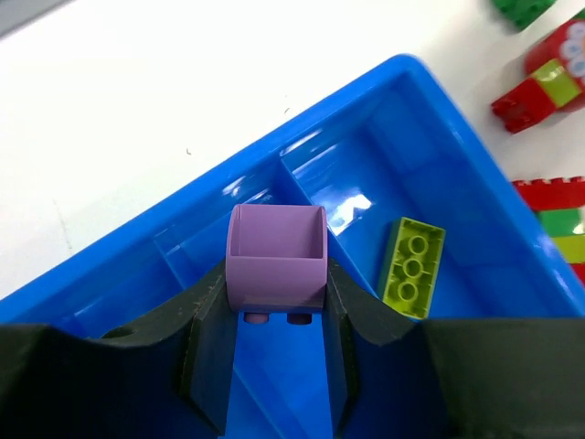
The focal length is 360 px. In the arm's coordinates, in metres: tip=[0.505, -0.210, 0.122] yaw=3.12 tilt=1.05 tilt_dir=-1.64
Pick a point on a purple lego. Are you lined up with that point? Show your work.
Purple lego: at (277, 242)
Spot straight below the gripper: (279, 264)
Error right in the picture ≈ -0.001 m
Error up in the picture ≈ 0.007 m
Picture right, in the arm's axes = (cos(yaw), sin(yaw)) = (cos(3.12), sin(3.12)) = (-1.000, 0.022)
Picture up, in the arm's axes = (-sin(yaw), cos(yaw)) = (-0.022, -1.000)
Move = error right × picture right + error up × picture up = -0.001 × (-1.000, 0.022) + 0.007 × (-0.022, -1.000) = (0.001, -0.007) m
New position = tip + move = (0.505, -0.210) + (0.001, -0.007) = (0.506, -0.217) m
Distance to move = √(0.001² + (-0.007)²) = 0.007 m
Lined up (within 0.02 m)? 0.007 < 0.02, so yes
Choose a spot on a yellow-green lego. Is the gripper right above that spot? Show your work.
Yellow-green lego: at (415, 241)
Spot straight below the gripper: (279, 264)
Error right in the picture ≈ 0.098 m
Error up in the picture ≈ 0.020 m
Picture right, in the arm's axes = (cos(yaw), sin(yaw)) = (cos(3.12), sin(3.12)) = (-1.000, 0.022)
Picture up, in the arm's axes = (-sin(yaw), cos(yaw)) = (-0.022, -1.000)
Move = error right × picture right + error up × picture up = 0.098 × (-1.000, 0.022) + 0.020 × (-0.022, -1.000) = (-0.098, -0.018) m
New position = tip + move = (0.505, -0.210) + (-0.098, -0.018) = (0.407, -0.228) m
Distance to move = √((-0.098)² + (-0.018)²) = 0.100 m
Lined up (within 0.02 m)? 0.100 ≥ 0.02, so no
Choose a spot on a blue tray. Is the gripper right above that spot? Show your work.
Blue tray: at (385, 151)
Spot straight below the gripper: (279, 264)
Error right in the picture ≈ 0.079 m
Error up in the picture ≈ 0.085 m
Picture right, in the arm's axes = (cos(yaw), sin(yaw)) = (cos(3.12), sin(3.12)) = (-1.000, 0.022)
Picture up, in the arm's axes = (-sin(yaw), cos(yaw)) = (-0.022, -1.000)
Move = error right × picture right + error up × picture up = 0.079 × (-1.000, 0.022) + 0.085 × (-0.022, -1.000) = (-0.081, -0.083) m
New position = tip + move = (0.505, -0.210) + (-0.081, -0.083) = (0.424, -0.293) m
Distance to move = √((-0.081)² + (-0.083)²) = 0.116 m
Lined up (within 0.02 m)? 0.116 ≥ 0.02, so no
